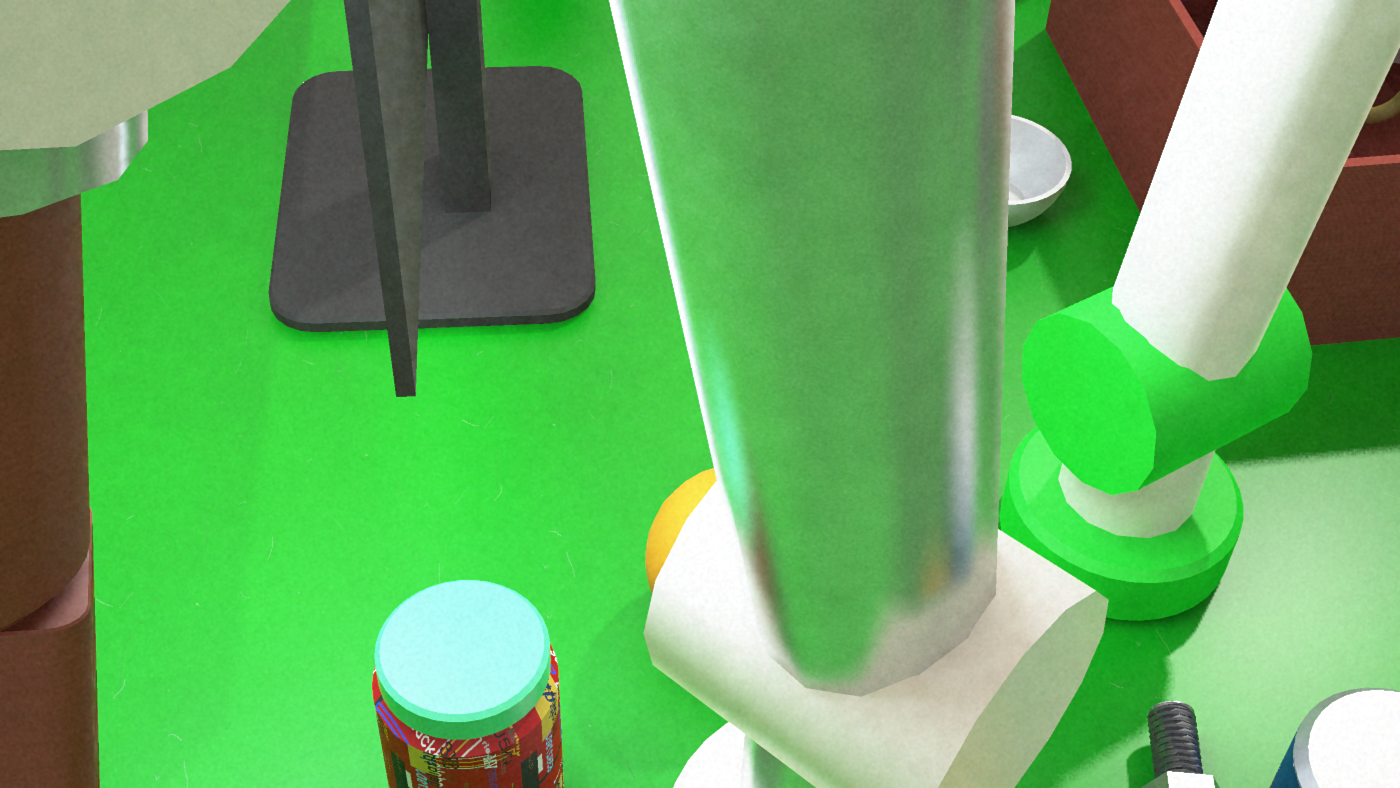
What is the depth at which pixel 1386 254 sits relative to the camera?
87.7cm

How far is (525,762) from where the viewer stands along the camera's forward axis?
0.642 metres

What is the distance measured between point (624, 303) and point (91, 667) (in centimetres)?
66.9

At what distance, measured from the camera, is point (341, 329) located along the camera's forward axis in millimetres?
899

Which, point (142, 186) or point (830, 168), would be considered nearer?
point (830, 168)

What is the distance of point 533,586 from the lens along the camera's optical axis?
790 millimetres

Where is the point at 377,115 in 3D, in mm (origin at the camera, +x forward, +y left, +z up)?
(615, 113, 98)

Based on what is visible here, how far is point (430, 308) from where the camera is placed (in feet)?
2.959

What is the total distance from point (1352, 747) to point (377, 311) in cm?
51.5

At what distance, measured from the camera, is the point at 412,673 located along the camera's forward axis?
62.4 cm

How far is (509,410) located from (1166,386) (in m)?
0.329

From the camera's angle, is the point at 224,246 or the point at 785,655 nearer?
the point at 785,655

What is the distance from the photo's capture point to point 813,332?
1.216ft

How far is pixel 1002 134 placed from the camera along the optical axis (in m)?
0.353

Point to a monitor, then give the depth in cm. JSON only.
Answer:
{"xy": [474, 208], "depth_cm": 95.5}

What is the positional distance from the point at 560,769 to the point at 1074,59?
0.595 m

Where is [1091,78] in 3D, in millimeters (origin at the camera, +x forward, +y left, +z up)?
(1046, -234, 189)
